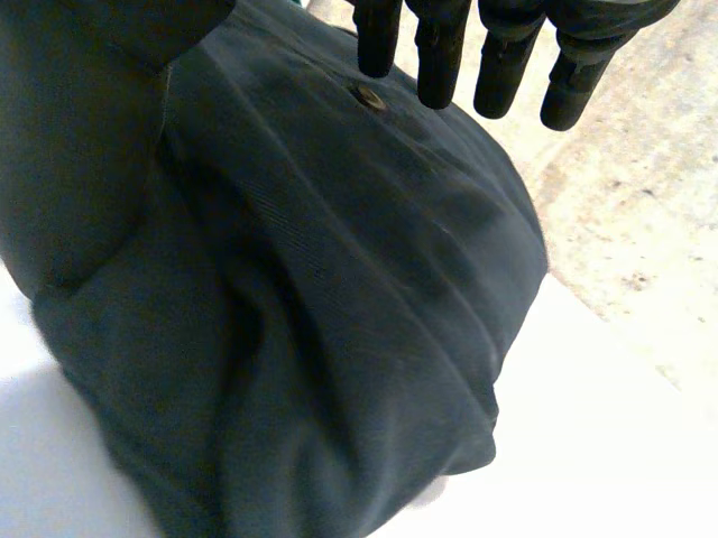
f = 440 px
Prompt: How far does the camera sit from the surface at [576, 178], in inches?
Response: 25.1

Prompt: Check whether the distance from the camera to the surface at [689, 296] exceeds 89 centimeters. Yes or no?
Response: no

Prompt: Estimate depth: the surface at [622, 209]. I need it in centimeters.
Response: 60.6

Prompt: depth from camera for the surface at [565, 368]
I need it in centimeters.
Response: 31.9

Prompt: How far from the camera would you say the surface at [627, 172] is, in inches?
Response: 23.7

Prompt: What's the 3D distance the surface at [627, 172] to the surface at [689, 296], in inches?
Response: 7.2

